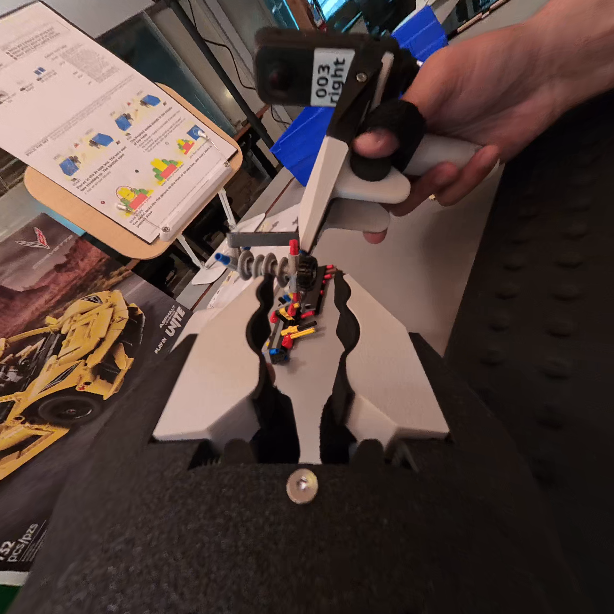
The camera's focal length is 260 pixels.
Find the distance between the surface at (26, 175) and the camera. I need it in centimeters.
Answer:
roughly 42.3 cm
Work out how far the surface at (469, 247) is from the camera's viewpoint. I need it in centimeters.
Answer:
roughly 20.7 cm
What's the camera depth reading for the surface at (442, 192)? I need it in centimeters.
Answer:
roughly 19.4 cm
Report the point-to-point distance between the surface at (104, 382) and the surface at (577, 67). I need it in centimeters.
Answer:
roughly 58.5 cm
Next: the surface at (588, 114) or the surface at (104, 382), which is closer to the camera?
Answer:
the surface at (588, 114)
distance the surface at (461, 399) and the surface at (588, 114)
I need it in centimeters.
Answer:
roughly 26.3 cm
